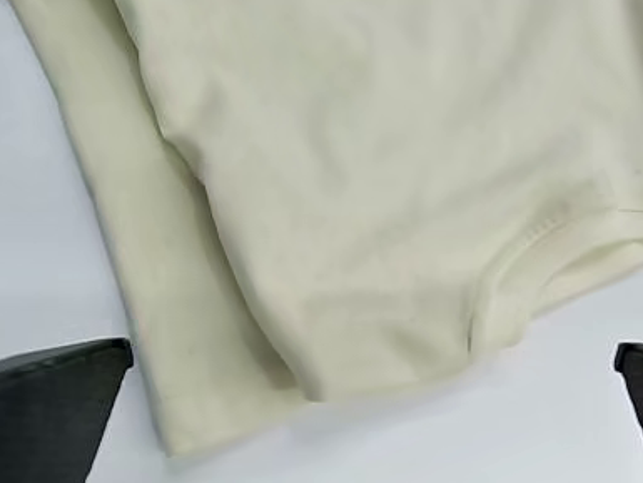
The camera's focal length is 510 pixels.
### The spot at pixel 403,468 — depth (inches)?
about 6.6 in

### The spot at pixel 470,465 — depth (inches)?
about 6.9 in

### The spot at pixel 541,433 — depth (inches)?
about 7.3 in

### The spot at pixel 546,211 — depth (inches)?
about 8.4 in

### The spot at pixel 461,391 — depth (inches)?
about 7.2 in

